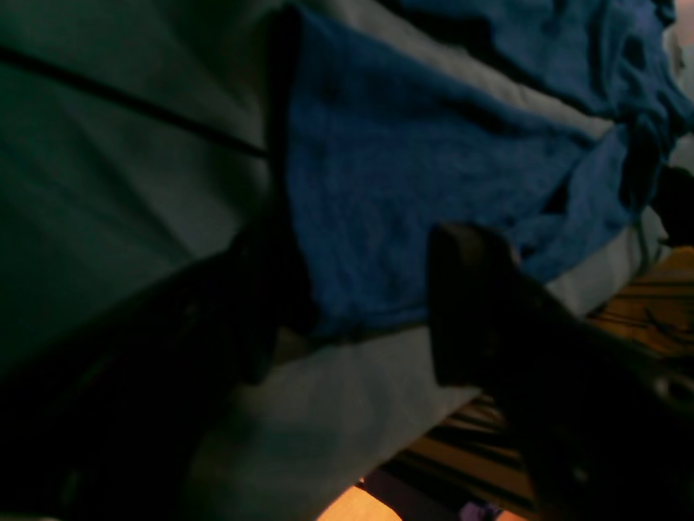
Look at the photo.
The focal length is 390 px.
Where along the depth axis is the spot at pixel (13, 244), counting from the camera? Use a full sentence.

The spot at pixel (13, 244) is at a depth of 8.3 centimetres.

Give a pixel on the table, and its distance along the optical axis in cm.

(72, 181), 9.0 centimetres

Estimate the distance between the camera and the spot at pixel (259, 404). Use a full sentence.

The spot at pixel (259, 404) has a depth from the camera of 11.9 centimetres.

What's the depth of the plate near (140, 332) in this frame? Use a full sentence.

No plate in view, so I can't say.

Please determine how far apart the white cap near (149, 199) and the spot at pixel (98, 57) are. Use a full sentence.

I can't answer that: there isn't a white cap in the photo.

